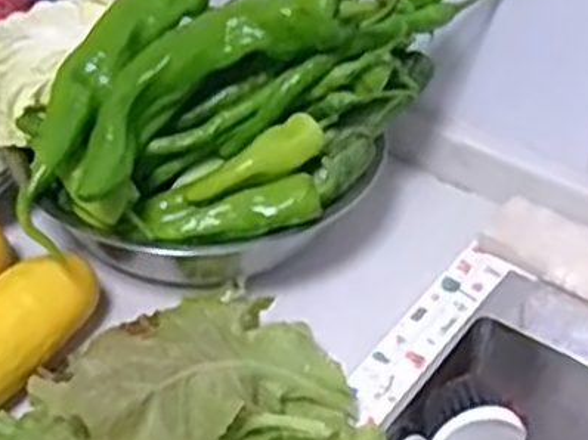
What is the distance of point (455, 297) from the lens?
0.70 m

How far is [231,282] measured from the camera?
2.216ft

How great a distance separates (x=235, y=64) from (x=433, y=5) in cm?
13.7

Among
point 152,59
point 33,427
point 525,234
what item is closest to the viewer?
point 33,427

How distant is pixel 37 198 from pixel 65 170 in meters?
0.04

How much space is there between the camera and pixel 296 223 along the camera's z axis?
64.0cm

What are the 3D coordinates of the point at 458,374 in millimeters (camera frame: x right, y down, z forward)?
(111, 104, 676)

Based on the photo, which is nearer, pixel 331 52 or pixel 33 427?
pixel 33 427

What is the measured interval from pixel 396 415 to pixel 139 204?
215mm

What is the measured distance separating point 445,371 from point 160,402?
21.8 cm

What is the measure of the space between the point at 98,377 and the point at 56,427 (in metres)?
0.03

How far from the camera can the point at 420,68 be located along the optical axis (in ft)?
2.29

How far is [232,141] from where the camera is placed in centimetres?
65.7

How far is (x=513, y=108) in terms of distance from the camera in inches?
29.21

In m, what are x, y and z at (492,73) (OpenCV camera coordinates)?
(0.144, -0.106, 0.738)

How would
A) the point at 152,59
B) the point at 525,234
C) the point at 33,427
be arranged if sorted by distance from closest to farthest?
the point at 33,427
the point at 152,59
the point at 525,234

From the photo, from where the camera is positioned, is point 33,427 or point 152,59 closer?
point 33,427

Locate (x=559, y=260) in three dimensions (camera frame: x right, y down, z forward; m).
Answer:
(0.185, 0.029, 0.707)

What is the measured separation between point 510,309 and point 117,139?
289 mm

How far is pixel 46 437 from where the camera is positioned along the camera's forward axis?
53.6 cm

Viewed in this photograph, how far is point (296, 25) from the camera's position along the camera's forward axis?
63.5 cm

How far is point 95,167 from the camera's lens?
23.56 inches
